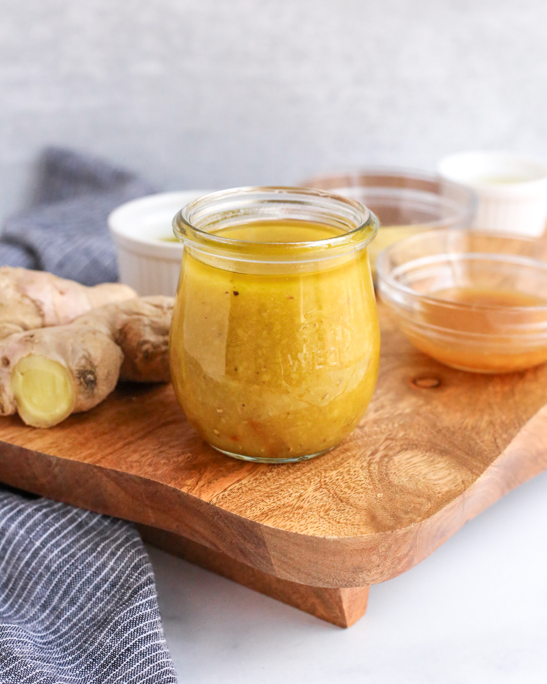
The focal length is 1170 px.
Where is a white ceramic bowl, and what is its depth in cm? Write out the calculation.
Position in the image: (149, 240)
Edge pixels: (142, 295), (157, 194)
Size in the image = sqrt((157 - 142)^2 + (295 - 194)^2) = 102 px
Physical size ≈ 4.6 cm
Depth = focal length * physical size / size in the image = 1170 * 4.6 / 102 = 52.8 cm
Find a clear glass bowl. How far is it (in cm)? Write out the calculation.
Position in the image: (403, 201)
Edge pixels: (301, 184), (474, 212)
Size in the image = sqrt((474 - 301)^2 + (212 - 184)^2) = 175 px
Physical size ≈ 9.3 cm
Depth = focal length * physical size / size in the image = 1170 * 9.3 / 175 = 62.2 cm
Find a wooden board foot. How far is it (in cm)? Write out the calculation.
Position in the image: (264, 582)
Edge pixels: (137, 526), (361, 615)
Size in the image = sqrt((361 - 137)^2 + (615 - 526)^2) = 241 px
Physical size ≈ 8.2 cm
Depth = focal length * physical size / size in the image = 1170 * 8.2 / 241 = 39.8 cm
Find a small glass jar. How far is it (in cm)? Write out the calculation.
Position in the image: (274, 321)
Edge pixels: (272, 462), (276, 187)
Size in the image = sqrt((276 - 272)^2 + (462 - 187)^2) = 275 px
Physical size ≈ 8.7 cm
Depth = focal length * physical size / size in the image = 1170 * 8.7 / 275 = 37.0 cm
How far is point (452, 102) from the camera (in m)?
0.829
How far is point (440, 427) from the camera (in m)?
0.419
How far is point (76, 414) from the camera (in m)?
0.426
